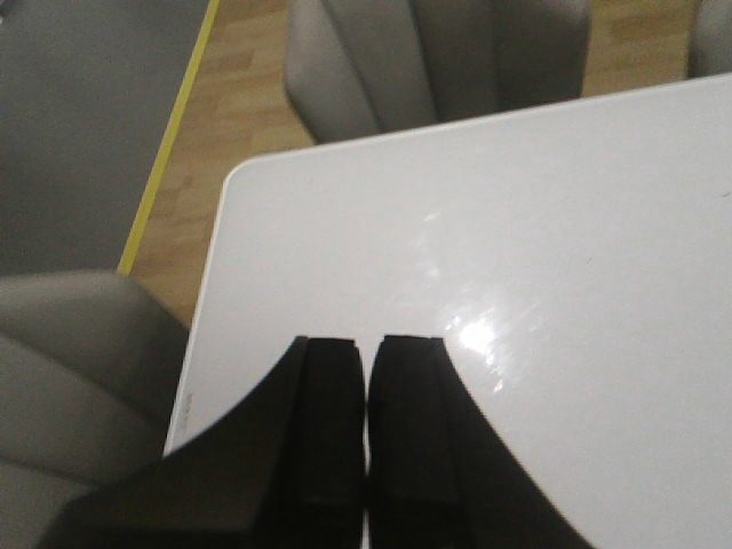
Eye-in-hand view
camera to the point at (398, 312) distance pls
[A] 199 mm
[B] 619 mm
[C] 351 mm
B
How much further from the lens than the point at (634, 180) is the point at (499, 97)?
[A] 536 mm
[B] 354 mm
B
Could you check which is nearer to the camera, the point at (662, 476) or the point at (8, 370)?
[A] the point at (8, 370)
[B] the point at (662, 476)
B
